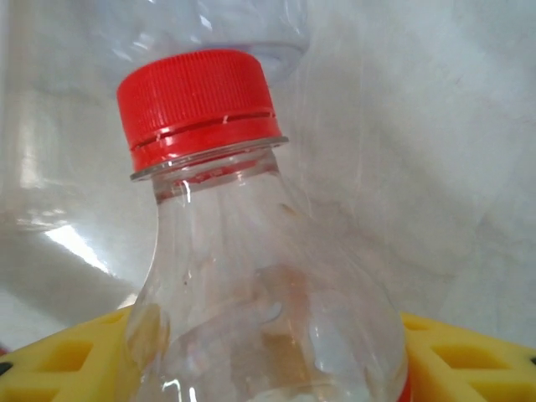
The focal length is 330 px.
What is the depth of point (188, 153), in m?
0.069
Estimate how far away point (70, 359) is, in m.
0.067
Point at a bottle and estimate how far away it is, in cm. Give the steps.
Pixel: (138, 33)
Endpoints: (94, 44), (308, 44)
Apparent size = 308 - 94 = 214 px
Physical size ≈ 7.2 cm
Distance from the camera = focal length × physical size / apparent size = 330 × 7.2 / 214 = 11.1 cm
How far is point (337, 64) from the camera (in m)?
0.110
